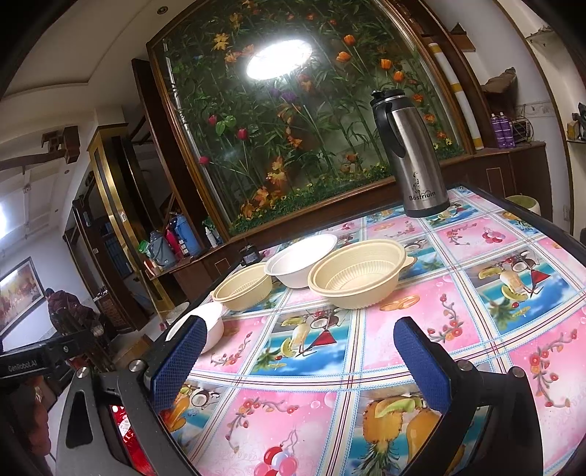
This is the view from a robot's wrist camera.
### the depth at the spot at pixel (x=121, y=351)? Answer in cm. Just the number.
246.0

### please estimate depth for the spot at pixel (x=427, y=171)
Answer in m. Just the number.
0.429

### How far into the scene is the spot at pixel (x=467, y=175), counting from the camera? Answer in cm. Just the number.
104.7

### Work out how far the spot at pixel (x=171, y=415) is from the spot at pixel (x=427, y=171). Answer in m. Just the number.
0.656

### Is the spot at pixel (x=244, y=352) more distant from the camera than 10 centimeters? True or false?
true

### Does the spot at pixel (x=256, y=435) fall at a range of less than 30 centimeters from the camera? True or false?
true

